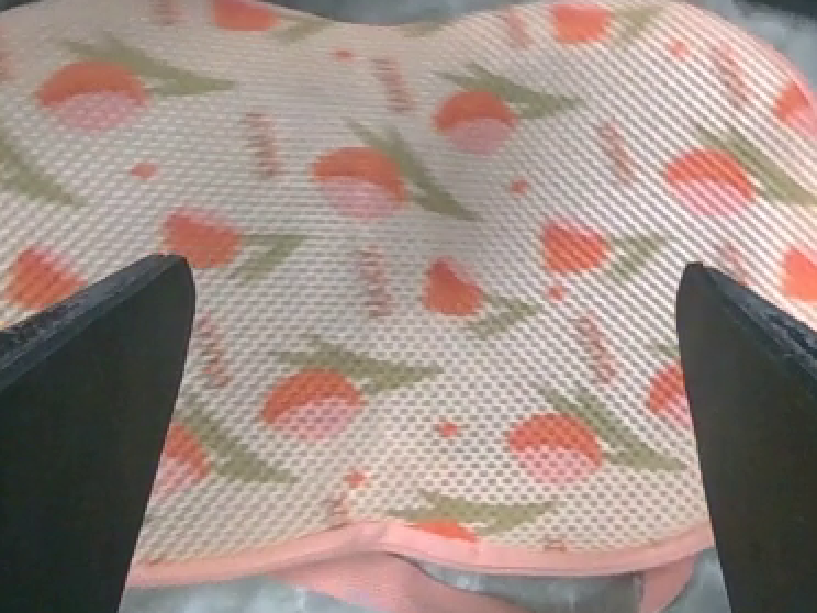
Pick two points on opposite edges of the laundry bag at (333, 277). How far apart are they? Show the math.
Real span ≈ 18.3 cm
Edge pixels: (328, 592), (338, 23)
Span in pixels = √((338 − 328)² + (592 − 23)²) = 569 px
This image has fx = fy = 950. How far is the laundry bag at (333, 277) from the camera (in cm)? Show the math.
Depth = focal length × real span / span in pixels = 950 × 18.3 / 569 = 30.6 cm
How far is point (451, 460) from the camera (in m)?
0.293
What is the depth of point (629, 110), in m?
0.323
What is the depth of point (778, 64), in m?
0.316
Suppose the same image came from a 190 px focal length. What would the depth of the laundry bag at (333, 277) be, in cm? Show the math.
Depth = focal length × real span / span in pixels = 190 × 18.3 / 569 = 6.1 cm
